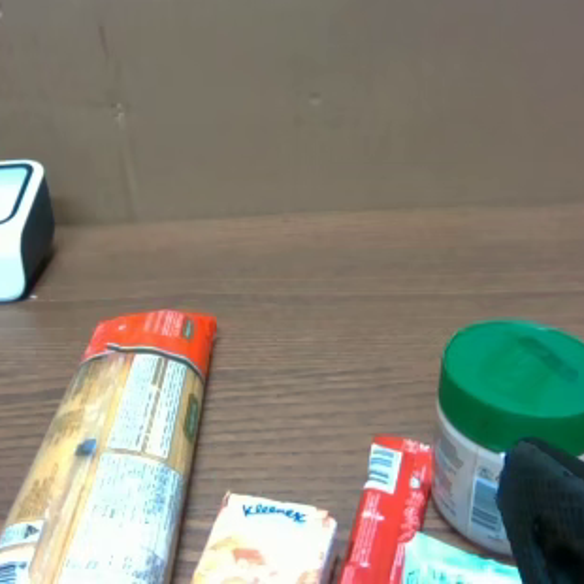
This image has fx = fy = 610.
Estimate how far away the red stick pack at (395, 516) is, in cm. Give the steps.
Actual size ≈ 2.9 cm
Edges: (358, 507), (421, 522)
Apparent size = √((421 − 358)² + (522 − 507)²) = 65 px
Depth = focal length × actual size / apparent size = 610 × 2.9 / 65 = 27.2 cm
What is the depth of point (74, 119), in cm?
61.9
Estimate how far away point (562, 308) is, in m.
0.432
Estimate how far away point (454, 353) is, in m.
0.270
